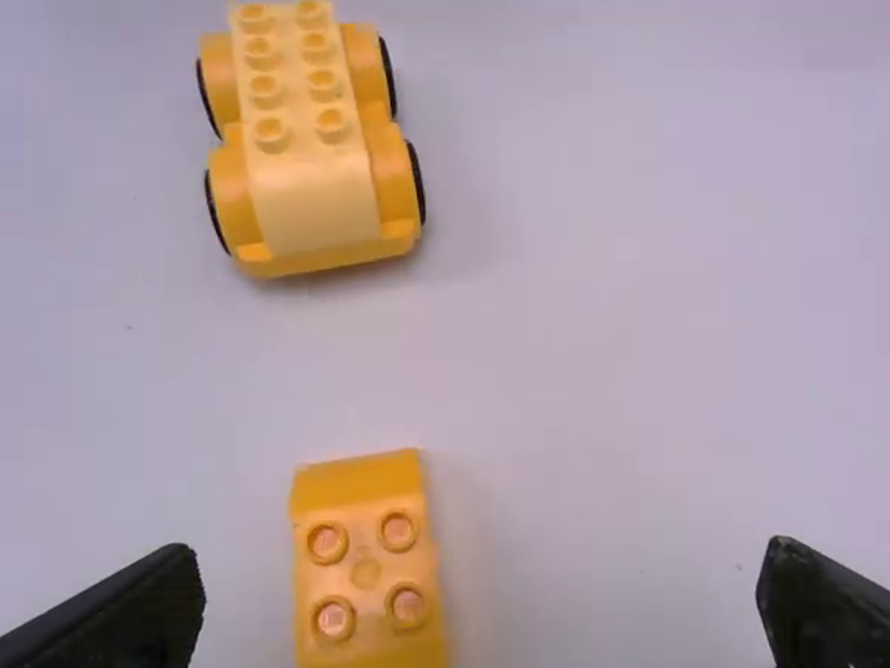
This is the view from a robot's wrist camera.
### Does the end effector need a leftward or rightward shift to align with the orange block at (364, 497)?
left

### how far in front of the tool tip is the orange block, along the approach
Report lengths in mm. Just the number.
37

